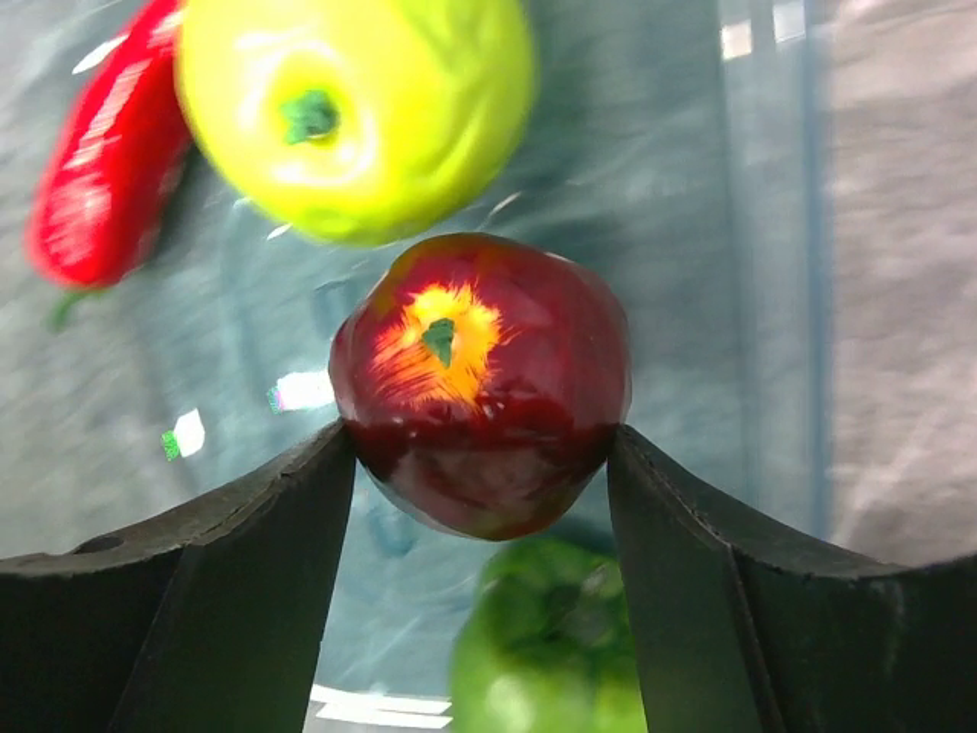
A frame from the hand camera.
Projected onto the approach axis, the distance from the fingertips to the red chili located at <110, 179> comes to 75 mm.
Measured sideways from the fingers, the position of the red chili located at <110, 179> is 113 mm left.
